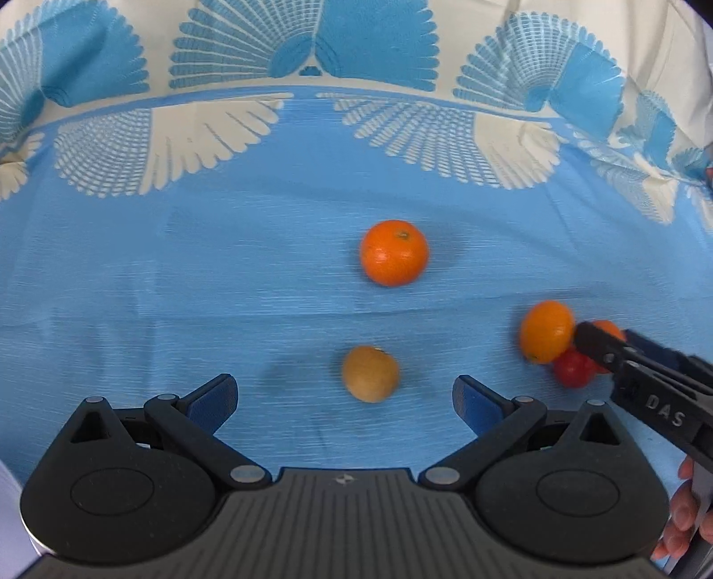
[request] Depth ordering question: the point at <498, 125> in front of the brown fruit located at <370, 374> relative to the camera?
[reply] Nope.
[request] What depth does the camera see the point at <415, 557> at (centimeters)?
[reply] 3.9 centimeters.
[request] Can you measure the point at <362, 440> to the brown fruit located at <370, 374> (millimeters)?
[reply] 34 millimeters.
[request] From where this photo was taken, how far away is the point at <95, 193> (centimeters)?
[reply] 19.9 centimeters.
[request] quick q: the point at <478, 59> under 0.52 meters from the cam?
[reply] Yep.
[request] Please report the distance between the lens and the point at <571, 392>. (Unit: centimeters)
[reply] 17.0 centimeters.
